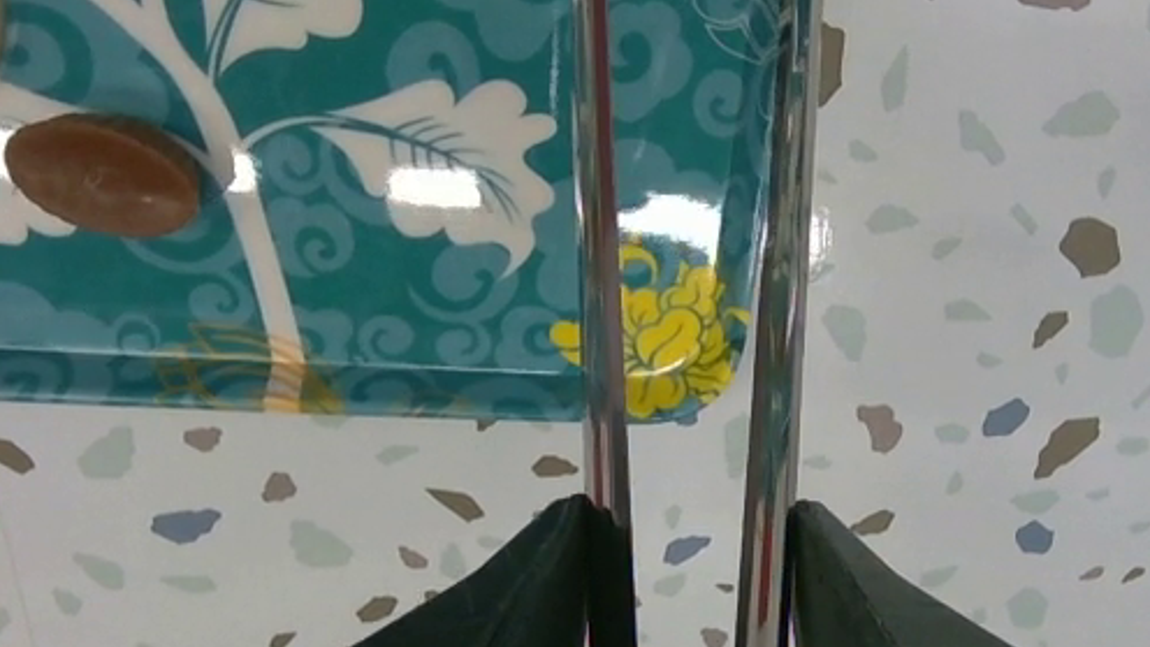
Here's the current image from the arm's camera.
the oval brown chocolate at pixel (114, 177) est. width ... 2.5 cm
the teal flower tray at pixel (337, 17) camera depth ... 20.5 cm
